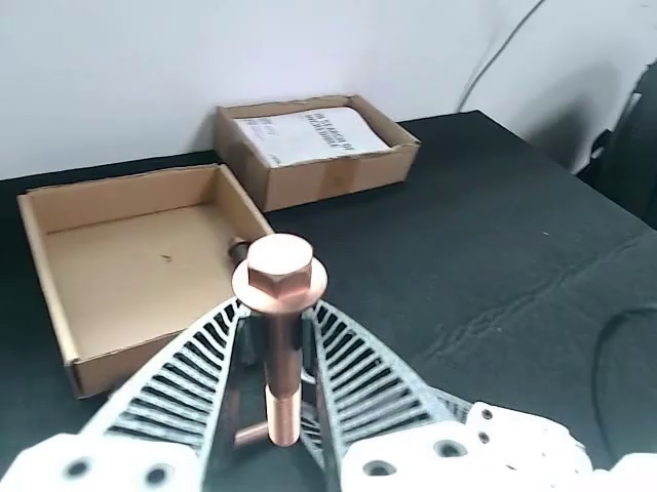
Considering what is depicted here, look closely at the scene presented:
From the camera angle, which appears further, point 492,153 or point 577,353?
point 492,153

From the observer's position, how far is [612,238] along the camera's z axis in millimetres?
593

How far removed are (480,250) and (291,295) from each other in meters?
0.43

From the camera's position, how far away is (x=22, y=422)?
0.835 feet

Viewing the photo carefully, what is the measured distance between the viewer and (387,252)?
447 millimetres

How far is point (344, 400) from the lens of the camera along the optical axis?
0.09 m

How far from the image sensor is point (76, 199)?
33.4 cm

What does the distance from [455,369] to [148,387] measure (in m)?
0.31

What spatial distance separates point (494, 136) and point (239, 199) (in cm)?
51.0

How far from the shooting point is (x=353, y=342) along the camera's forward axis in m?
0.10

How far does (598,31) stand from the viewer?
76.4 centimetres

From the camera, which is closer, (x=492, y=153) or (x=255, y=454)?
(x=255, y=454)

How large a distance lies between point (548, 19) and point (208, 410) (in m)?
0.75

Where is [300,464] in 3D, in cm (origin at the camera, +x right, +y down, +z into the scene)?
(-1.1, 13.1, 27.2)

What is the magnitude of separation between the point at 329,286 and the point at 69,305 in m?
0.19

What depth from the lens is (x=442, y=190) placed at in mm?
570

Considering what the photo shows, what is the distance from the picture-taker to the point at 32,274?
32.3cm

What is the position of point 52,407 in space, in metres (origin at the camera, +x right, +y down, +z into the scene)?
(-0.151, 0.095, 0.265)

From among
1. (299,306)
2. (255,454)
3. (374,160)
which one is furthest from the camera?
(374,160)

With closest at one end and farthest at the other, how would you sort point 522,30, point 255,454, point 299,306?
point 299,306
point 255,454
point 522,30

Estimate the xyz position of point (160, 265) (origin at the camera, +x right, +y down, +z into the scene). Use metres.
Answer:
(-0.114, 0.019, 0.335)

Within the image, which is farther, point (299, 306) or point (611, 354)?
point (611, 354)

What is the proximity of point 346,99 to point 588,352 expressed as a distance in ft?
1.18
